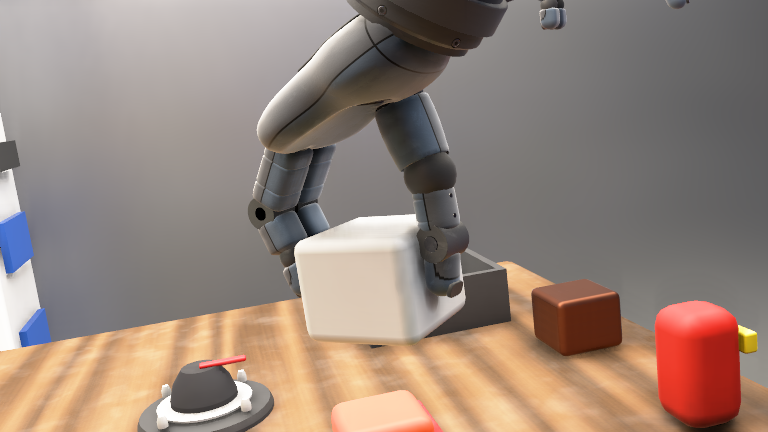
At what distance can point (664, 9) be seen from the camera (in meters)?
1.85

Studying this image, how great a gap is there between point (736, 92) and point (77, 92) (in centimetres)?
162.3

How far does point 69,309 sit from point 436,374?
1226 millimetres

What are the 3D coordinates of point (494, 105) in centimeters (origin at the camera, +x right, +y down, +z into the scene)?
(26.8, -26.8, 177.6)

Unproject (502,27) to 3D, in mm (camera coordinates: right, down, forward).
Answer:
(283, -451, 1753)

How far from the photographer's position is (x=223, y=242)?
166.7 centimetres

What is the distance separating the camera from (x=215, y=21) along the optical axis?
1596 mm

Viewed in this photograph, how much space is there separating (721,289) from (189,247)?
4.637ft

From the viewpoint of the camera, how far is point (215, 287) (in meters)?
1.68

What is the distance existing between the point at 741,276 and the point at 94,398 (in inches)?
72.30

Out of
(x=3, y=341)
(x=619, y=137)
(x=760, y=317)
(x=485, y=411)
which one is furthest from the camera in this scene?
(x=760, y=317)

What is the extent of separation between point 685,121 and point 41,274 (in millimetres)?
1602

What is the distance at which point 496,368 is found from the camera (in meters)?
0.63

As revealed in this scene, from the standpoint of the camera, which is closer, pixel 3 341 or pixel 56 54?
pixel 3 341

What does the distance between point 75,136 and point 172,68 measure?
0.25 metres

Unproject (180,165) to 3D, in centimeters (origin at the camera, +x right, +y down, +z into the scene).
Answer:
(-45.0, -11.2, 162.1)

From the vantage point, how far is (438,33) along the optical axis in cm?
26.6

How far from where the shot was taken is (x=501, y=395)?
573 mm

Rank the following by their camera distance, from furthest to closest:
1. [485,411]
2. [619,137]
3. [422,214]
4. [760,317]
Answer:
[760,317]
[619,137]
[485,411]
[422,214]

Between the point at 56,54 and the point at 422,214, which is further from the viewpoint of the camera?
the point at 56,54

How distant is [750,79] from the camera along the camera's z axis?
193.5cm

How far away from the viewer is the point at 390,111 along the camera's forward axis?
0.32 m
